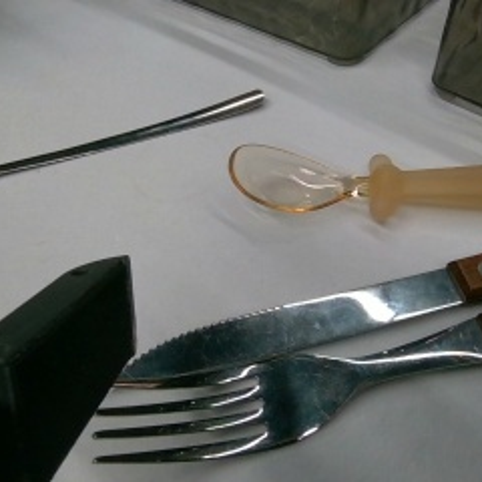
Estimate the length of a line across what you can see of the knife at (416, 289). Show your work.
Physical size ≈ 1.3 cm
Opposite edges: (413, 275), (423, 314)
Apparent size = sqrt((423 - 413)^2 + (314 - 275)^2) = 40 px
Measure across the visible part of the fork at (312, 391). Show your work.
Physical size ≈ 2.0 cm
Opposite edges: (306, 354), (319, 429)
Apparent size = sqrt((319 - 306)^2 + (429 - 354)^2) = 76 px
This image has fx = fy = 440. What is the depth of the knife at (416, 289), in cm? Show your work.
Distance from the camera = focal length * physical size / apparent size = 440 * 1.3 / 40 = 14.3 cm
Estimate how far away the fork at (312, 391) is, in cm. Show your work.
Distance from the camera = focal length * physical size / apparent size = 440 * 2.0 / 76 = 11.6 cm
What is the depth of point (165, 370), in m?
0.125
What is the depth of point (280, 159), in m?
0.175
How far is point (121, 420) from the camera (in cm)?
11.9
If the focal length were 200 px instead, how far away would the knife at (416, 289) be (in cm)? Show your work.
Distance from the camera = focal length * physical size / apparent size = 200 * 1.3 / 40 = 6.5 cm
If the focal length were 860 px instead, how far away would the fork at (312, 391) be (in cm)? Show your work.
Distance from the camera = focal length * physical size / apparent size = 860 * 2.0 / 76 = 22.6 cm
